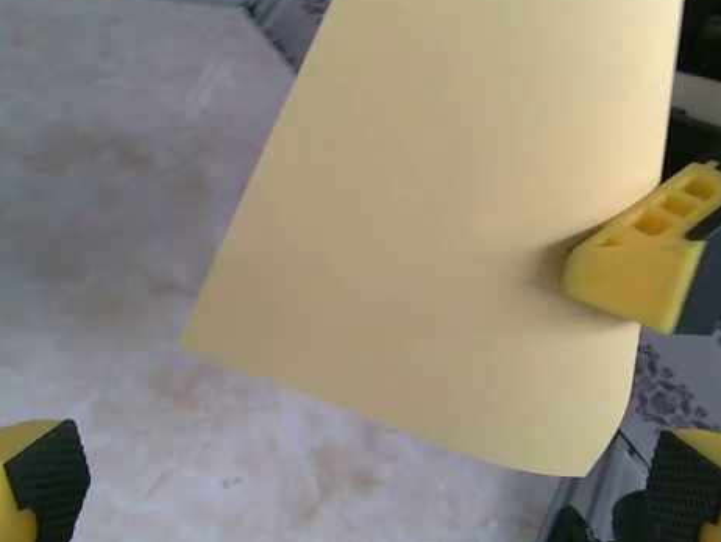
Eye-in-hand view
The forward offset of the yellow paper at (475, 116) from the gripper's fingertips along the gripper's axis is 99mm.
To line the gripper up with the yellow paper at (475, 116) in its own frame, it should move 30mm right and 26mm up.
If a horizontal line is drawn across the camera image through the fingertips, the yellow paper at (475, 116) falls above it.
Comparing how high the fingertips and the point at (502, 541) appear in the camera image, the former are higher.
